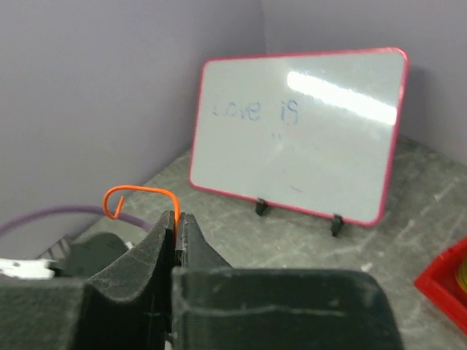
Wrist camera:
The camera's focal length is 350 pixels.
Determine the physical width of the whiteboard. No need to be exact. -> 41 cm
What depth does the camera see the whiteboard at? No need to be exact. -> 67 cm
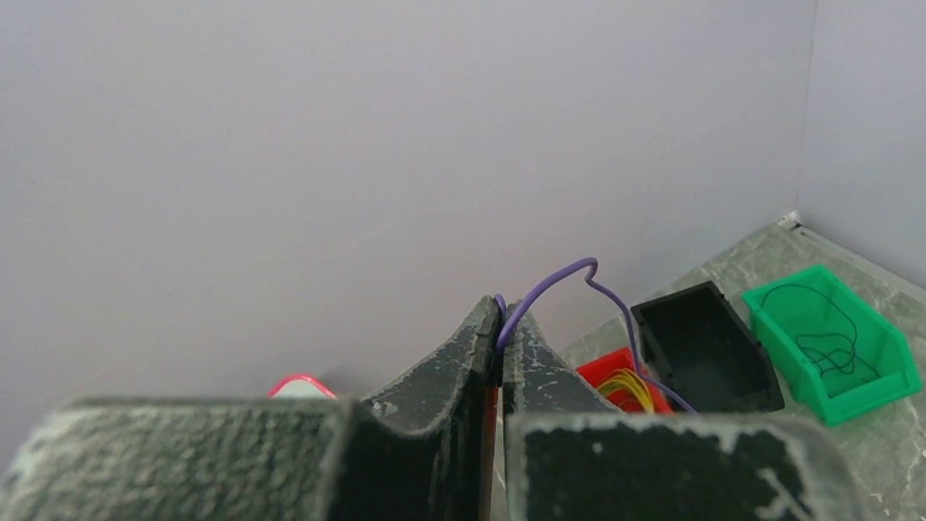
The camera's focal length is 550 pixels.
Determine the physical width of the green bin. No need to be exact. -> 13 cm
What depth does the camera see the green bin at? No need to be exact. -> 70 cm
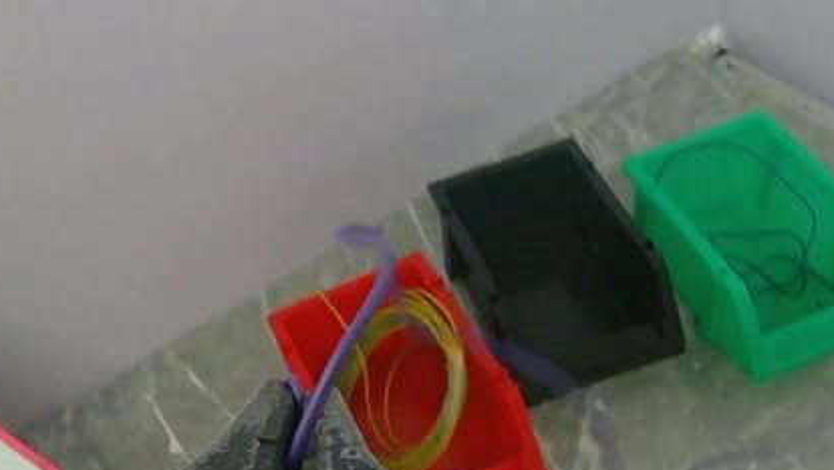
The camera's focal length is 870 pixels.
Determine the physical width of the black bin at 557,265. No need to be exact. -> 13 cm
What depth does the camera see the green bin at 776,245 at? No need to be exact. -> 66 cm
